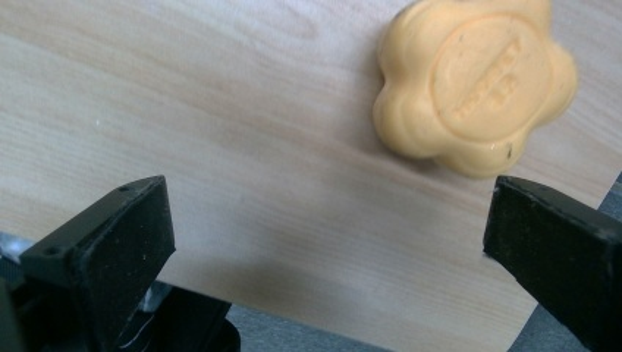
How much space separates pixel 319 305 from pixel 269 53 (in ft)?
0.377

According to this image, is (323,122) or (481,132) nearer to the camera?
(481,132)

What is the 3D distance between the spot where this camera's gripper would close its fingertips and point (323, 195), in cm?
2.6

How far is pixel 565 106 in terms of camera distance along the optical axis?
0.102m

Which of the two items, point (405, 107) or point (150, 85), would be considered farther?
point (150, 85)

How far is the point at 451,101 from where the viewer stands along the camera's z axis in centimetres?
9.7

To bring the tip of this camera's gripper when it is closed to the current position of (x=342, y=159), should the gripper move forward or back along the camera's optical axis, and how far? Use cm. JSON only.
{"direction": "forward", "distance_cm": 2.2}

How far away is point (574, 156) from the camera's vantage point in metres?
0.139

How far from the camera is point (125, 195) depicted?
0.070m

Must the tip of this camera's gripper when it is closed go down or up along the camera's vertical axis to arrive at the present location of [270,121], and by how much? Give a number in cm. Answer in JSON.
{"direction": "up", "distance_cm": 2.9}

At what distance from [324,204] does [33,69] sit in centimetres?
12.6

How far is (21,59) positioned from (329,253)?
145mm

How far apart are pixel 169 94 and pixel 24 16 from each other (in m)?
0.057

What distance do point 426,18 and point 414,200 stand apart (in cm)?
7.5

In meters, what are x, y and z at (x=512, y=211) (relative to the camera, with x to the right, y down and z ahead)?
(0.051, 0.009, 0.081)

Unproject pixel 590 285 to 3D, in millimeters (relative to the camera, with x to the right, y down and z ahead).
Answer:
(55, 22, 62)

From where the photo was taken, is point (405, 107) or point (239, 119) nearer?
point (405, 107)

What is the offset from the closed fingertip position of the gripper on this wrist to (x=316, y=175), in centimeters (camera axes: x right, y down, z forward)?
(-0.6, -0.7, 2.4)

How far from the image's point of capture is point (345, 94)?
0.128 metres

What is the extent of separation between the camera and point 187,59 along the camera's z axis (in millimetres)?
123

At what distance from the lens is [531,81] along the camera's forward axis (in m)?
0.097

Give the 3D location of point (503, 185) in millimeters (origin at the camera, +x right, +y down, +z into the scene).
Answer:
(51, 3, 83)

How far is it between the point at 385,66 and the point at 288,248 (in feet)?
0.282

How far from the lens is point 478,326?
15.8cm

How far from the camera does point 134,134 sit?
12.9cm
